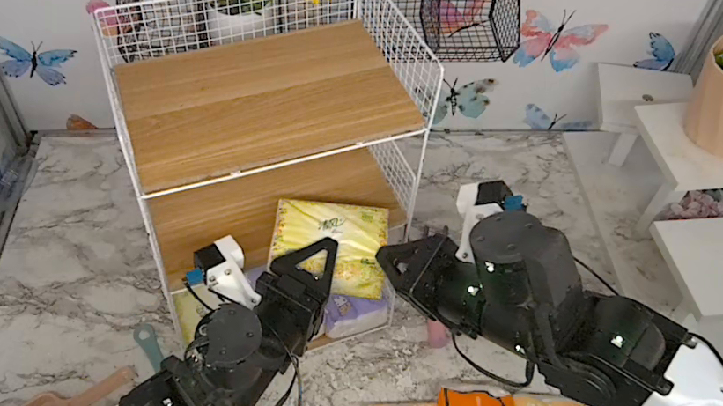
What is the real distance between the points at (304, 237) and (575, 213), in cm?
61.1
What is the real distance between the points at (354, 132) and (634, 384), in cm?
33.3
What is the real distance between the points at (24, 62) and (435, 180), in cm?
73.9
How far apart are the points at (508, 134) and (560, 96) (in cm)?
12.0
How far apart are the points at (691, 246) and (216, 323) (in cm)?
67.6
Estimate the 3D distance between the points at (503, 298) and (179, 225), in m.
0.42
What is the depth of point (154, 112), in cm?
67.8
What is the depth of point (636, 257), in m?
1.04
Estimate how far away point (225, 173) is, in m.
0.64
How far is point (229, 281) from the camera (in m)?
0.69
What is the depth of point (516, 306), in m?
0.52
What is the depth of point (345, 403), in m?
0.91
